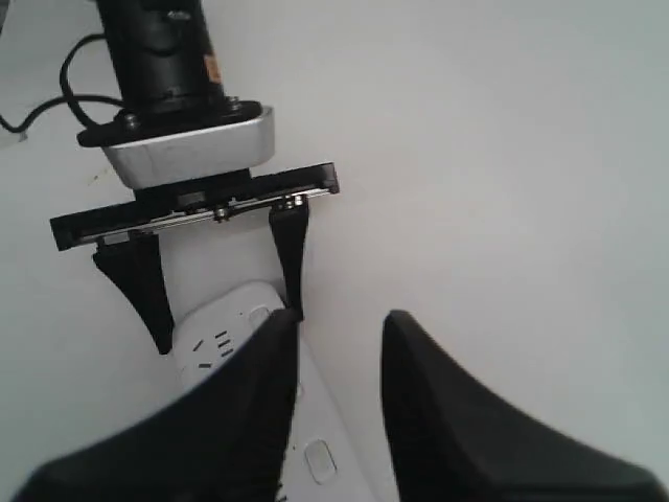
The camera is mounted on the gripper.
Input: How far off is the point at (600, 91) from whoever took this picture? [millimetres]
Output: Roughly 375 millimetres
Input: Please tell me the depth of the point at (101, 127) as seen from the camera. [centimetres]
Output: Roughly 23.0 centimetres
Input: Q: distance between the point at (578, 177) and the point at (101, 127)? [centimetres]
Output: Roughly 28.9 centimetres
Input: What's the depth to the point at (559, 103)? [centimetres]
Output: Roughly 37.7 centimetres
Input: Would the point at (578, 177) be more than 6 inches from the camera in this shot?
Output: Yes
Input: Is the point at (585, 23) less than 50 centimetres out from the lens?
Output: Yes
